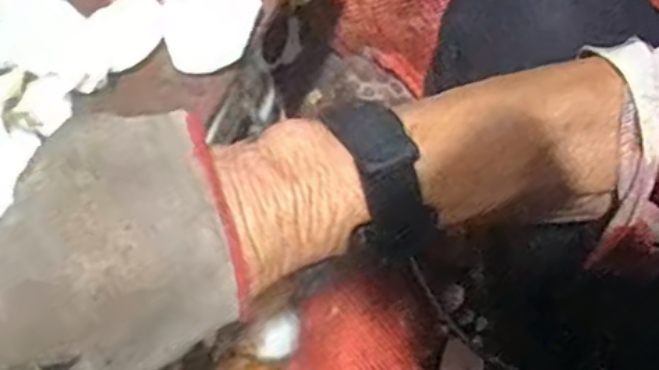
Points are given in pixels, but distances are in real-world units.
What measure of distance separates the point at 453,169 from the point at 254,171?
0.245 feet

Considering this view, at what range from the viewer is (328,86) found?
84.2 centimetres

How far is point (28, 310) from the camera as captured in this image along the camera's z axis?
0.817 feet

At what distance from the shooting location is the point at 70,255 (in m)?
0.25

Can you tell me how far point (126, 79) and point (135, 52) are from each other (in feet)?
0.07

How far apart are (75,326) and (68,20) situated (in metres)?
0.34

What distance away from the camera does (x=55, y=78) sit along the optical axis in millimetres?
536

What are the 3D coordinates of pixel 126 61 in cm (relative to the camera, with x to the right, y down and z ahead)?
(-13.3, -8.3, 54.0)

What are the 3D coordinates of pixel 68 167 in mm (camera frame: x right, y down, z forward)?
(-83, -6, 268)

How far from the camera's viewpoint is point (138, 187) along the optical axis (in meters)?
0.27

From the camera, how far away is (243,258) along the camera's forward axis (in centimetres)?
27.9

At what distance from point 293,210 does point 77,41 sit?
1.036 ft

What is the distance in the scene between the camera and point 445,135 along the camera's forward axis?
299mm

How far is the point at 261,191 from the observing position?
28.6 cm

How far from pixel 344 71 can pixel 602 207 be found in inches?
20.41

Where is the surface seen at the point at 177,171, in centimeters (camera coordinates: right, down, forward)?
(-5.1, -0.5, 27.7)

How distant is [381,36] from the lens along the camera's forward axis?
2.673 ft

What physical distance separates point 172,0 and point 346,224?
0.31 metres
